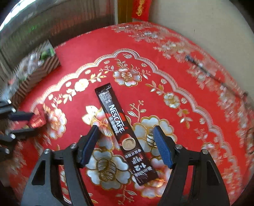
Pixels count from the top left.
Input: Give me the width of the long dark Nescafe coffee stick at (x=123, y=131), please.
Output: Roughly 2.2 cm.
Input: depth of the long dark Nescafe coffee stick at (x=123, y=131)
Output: Close to 11.3 cm.
